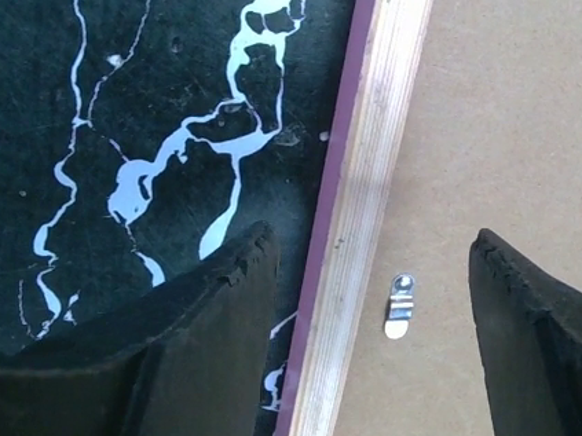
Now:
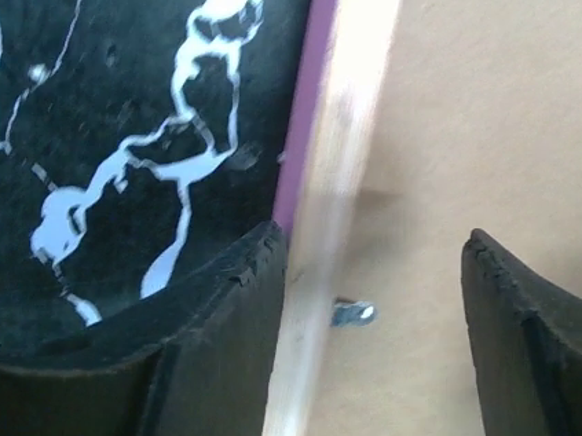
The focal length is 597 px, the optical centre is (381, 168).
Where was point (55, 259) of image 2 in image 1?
[127, 220]
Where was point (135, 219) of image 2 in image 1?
[194, 187]
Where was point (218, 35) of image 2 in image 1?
[266, 27]
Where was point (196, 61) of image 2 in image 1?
[247, 50]
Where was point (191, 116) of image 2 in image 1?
[243, 98]
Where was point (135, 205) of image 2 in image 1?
[194, 175]
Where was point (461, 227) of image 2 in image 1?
[494, 206]
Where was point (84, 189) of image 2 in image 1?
[152, 160]
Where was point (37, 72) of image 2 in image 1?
[114, 60]
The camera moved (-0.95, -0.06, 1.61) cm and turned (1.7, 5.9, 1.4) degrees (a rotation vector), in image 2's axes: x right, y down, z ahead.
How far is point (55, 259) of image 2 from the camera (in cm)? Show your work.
Match in image 1: (127, 220)
Lens distortion: small
Corrected for the turn = (127, 220) rotated by (-1.7, -5.9, -1.4) degrees = (51, 248)
Parallax in y = 248 − 259 = -11 px
Pixels from centre = 248 − 168 = 80 px
Depth = (focal length × move down − pixels from centre × move ahead) / parallax = (597 × (-0.06) − 80 × 1.61) / (-11) = (-35.82 − 128.8) / (-11) = -164.62 / (-11) = 15.0 cm
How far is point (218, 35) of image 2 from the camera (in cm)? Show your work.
Match in image 1: (266, 27)
Lens distortion: small
Corrected for the turn = (266, 27) rotated by (-1.7, -5.9, -1.4) degrees = (198, 46)
Parallax in x = 198 − 218 = -20 px
Pixels from centre = 198 − 381 = -183 px
Depth = (focal length × move right − pixels from centre × move ahead) / parallax = (597 × (-0.95) − (-183) × 1.61) / (-20) = (-567.15 − (-294.63)) / (-20) = -272.52 / (-20) = 13.6 cm
